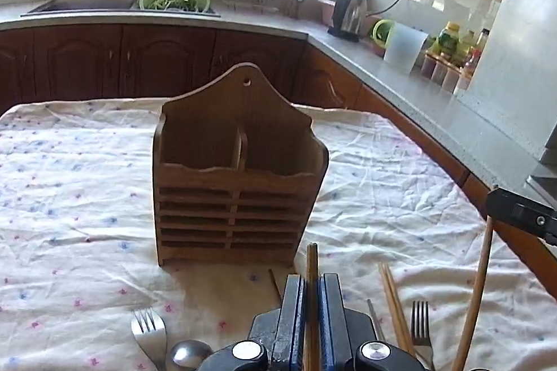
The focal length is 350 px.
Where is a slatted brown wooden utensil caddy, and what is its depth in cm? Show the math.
Pixel: (238, 160)
Edge pixels: (153, 164), (327, 163)
Span in pixels = √((327 − 153)² + (164 − 163)²) = 174 px
Real span ≈ 14.5 cm
Depth = focal length × real span / span in pixels = 350 × 14.5 / 174 = 29.2 cm
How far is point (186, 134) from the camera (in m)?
0.301
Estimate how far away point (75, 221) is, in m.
0.320
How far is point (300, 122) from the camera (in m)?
0.331
